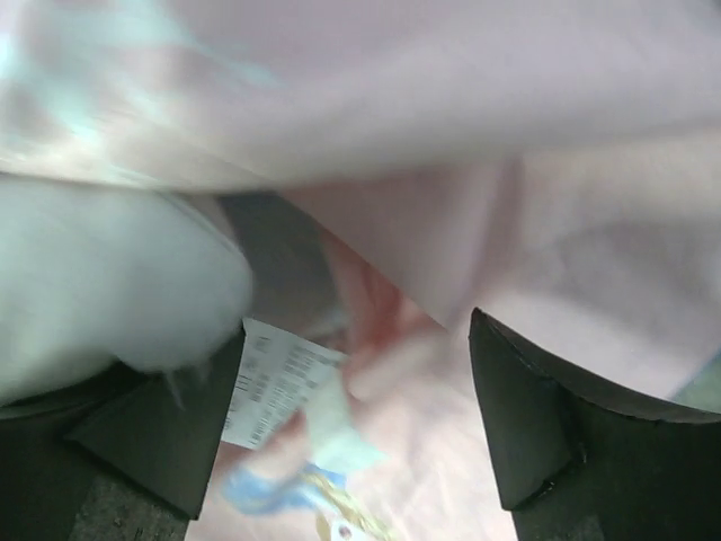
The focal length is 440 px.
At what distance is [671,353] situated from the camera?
0.148m

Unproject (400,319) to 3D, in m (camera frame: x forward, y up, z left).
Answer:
(0.191, -0.022, -0.013)

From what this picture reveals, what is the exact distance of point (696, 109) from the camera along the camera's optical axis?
4.96 inches

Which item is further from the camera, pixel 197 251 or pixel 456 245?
pixel 456 245

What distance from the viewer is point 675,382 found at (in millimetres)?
150

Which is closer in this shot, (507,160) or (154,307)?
(154,307)

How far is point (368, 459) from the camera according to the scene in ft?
0.746

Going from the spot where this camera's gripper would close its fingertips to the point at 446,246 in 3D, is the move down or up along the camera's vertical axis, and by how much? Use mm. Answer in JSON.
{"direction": "up", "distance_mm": 27}

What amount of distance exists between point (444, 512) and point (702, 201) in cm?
17.9

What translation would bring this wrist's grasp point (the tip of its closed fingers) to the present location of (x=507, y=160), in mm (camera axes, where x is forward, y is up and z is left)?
(7, 56, -54)

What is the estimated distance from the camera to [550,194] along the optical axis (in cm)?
15.3

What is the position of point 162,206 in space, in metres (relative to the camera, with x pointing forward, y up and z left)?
(0.109, 0.015, 0.051)

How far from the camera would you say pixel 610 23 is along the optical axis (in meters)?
0.125

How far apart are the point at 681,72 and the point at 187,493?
0.173 metres

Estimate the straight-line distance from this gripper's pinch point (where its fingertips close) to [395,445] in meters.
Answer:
0.100

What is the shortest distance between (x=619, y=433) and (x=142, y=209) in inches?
4.22

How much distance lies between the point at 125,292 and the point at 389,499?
193mm

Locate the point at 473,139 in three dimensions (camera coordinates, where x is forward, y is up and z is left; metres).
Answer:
(0.147, 0.043, -0.035)

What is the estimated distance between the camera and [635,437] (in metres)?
0.056

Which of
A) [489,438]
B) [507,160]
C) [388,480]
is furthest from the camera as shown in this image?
[388,480]

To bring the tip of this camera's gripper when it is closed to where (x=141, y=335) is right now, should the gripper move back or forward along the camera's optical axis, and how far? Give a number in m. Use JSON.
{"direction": "back", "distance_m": 0.048}

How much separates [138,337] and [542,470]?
0.299ft

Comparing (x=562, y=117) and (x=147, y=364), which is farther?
(x=562, y=117)

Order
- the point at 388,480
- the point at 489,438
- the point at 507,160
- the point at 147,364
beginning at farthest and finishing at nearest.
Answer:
the point at 388,480, the point at 507,160, the point at 489,438, the point at 147,364

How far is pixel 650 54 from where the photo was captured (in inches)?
4.89

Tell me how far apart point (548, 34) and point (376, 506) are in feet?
0.770

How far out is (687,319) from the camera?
0.143m
